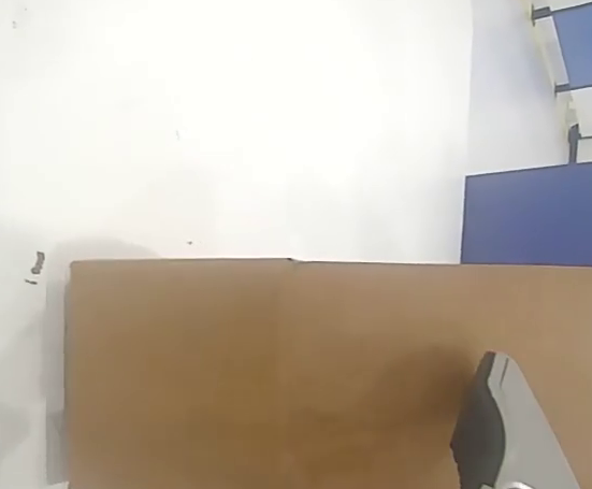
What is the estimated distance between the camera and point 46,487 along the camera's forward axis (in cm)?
16.1

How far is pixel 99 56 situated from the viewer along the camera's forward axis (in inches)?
7.89

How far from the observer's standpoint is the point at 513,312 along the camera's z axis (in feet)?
0.458

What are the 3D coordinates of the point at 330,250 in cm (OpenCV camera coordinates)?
(2.2, 0.5, 35.1)

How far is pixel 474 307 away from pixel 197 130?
0.156 m

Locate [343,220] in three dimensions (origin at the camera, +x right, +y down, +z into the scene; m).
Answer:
(0.032, -0.015, 0.369)

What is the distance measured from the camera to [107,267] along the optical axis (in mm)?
160

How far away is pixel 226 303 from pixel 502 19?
4.198 metres

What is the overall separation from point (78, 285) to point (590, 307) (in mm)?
151

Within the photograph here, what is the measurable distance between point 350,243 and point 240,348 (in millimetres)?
250

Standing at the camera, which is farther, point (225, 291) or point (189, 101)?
point (189, 101)

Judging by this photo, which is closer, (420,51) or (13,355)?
(13,355)

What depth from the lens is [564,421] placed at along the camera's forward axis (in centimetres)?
13.8

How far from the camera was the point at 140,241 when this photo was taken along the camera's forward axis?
21.0cm

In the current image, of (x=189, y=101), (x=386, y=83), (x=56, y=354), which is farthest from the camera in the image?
(x=386, y=83)

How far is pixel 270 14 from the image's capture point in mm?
302

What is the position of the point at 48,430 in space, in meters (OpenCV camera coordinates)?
(-0.087, 0.064, 0.165)

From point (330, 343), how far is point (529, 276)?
55 millimetres

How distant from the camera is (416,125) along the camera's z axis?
49.7 centimetres

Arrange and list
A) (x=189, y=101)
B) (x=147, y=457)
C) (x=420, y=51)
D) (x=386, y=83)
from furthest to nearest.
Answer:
1. (x=420, y=51)
2. (x=386, y=83)
3. (x=189, y=101)
4. (x=147, y=457)

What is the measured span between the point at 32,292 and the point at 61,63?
0.270 feet

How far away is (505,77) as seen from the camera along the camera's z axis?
387.5 cm

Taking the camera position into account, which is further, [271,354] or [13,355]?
[13,355]
